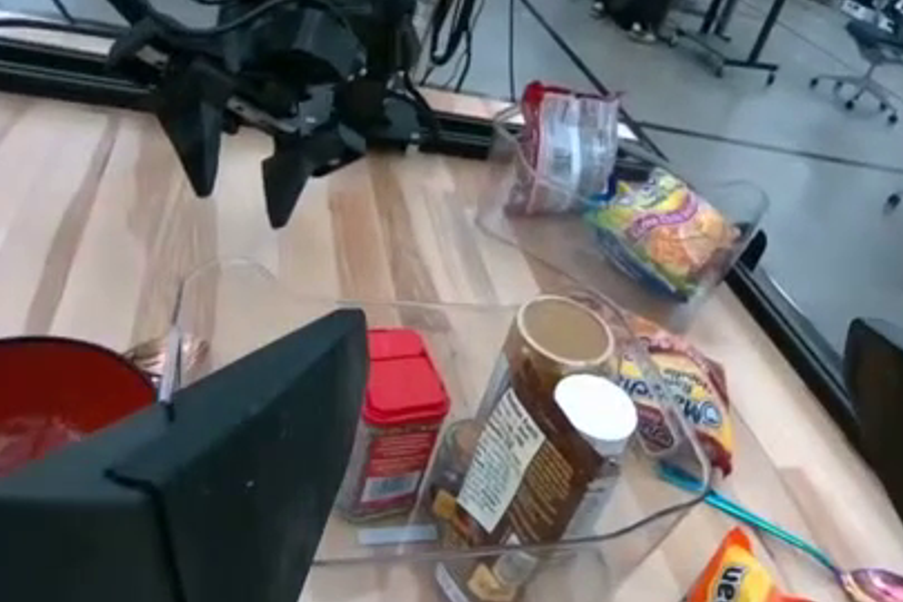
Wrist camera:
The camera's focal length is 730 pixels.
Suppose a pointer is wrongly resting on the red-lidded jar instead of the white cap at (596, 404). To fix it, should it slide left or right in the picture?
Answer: right
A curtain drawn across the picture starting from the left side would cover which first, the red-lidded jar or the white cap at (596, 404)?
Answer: the red-lidded jar
